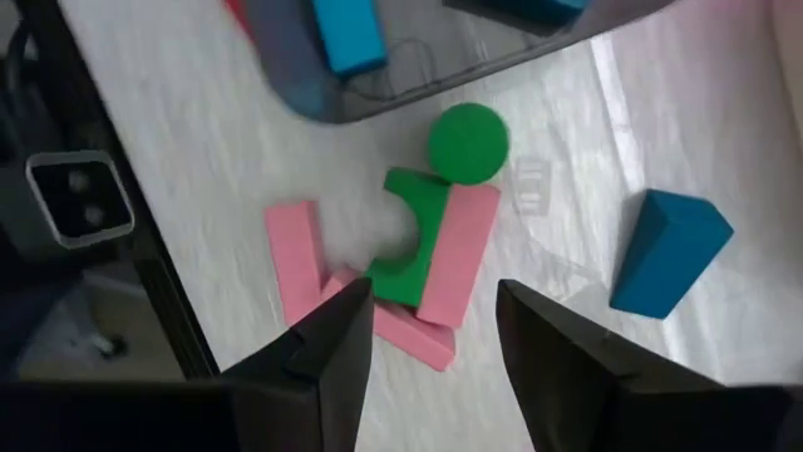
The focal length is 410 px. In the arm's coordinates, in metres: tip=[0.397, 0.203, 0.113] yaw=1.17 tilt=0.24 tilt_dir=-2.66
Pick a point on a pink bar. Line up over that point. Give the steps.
Pink bar: at (458, 254)
Spot straight below the gripper: (458, 225)
Error right in the picture ≈ 0.000 m
Error up in the picture ≈ -0.015 m
Picture right, in the arm's axes = (cos(yaw), sin(yaw)) = (cos(1.17), sin(1.17)) = (0.390, 0.921)
Picture up, in the arm's axes = (-sin(yaw), cos(yaw)) = (-0.921, 0.390)
Move = error right · picture right + error up · picture up = 0.000 · (0.390, 0.921) + (-0.015) · (-0.921, 0.390) = (0.014, -0.006) m
New position = tip + move = (0.397, 0.203) + (0.014, -0.006) = (0.411, 0.197) m
Distance to move = √(0.014² + (-0.006)²) = 0.015 m
Already lined up (within 0.02 m)? 0.015 < 0.02, so yes
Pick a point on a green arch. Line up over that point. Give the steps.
Green arch: at (434, 224)
Spot straight below the gripper: (458, 225)
Error right in the picture ≈ -0.011 m
Error up in the picture ≈ 0.001 m
Picture right, in the arm's axes = (cos(yaw), sin(yaw)) = (cos(1.17), sin(1.17)) = (0.390, 0.921)
Picture up, in the arm's axes = (-sin(yaw), cos(yaw)) = (-0.921, 0.390)
Move = error right · picture right + error up · picture up = -0.011 · (0.390, 0.921) + 0.001 · (-0.921, 0.390) = (-0.005, -0.010) m
New position = tip + move = (0.397, 0.203) + (-0.005, -0.010) = (0.392, 0.193) m
Distance to move = √((-0.005)² + (-0.010)²) = 0.011 m
Already lined up (within 0.02 m)? 0.011 < 0.02, so yes
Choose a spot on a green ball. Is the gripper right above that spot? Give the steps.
Green ball: at (468, 139)
Spot straight below the gripper: (458, 225)
Error right in the picture ≈ 0.005 m
Error up in the picture ≈ 0.040 m
Picture right, in the arm's axes = (cos(yaw), sin(yaw)) = (cos(1.17), sin(1.17)) = (0.390, 0.921)
Picture up, in the arm's axes = (-sin(yaw), cos(yaw)) = (-0.921, 0.390)
Move = error right · picture right + error up · picture up = 0.005 · (0.390, 0.921) + 0.040 · (-0.921, 0.390) = (-0.035, 0.020) m
New position = tip + move = (0.397, 0.203) + (-0.035, 0.020) = (0.362, 0.223) m
Distance to move = √((-0.035)² + 0.020²) = 0.040 m
Lined up (within 0.02 m)? 0.040 ≥ 0.02, so no
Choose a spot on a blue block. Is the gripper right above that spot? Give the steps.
Blue block: at (668, 247)
Spot straight below the gripper: (458, 225)
Error right in the picture ≈ 0.097 m
Error up in the picture ≈ -0.009 m
Picture right, in the arm's axes = (cos(yaw), sin(yaw)) = (cos(1.17), sin(1.17)) = (0.390, 0.921)
Picture up, in the arm's axes = (-sin(yaw), cos(yaw)) = (-0.921, 0.390)
Move = error right · picture right + error up · picture up = 0.097 · (0.390, 0.921) + (-0.009) · (-0.921, 0.390) = (0.046, 0.086) m
New position = tip + move = (0.397, 0.203) + (0.046, 0.086) = (0.443, 0.289) m
Distance to move = √(0.046² + 0.086²) = 0.098 m
Lined up (within 0.02 m)? 0.098 ≥ 0.02, so no
